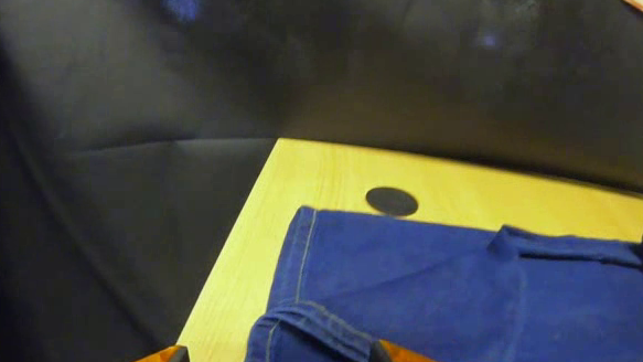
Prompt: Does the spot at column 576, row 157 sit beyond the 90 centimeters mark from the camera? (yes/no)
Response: no

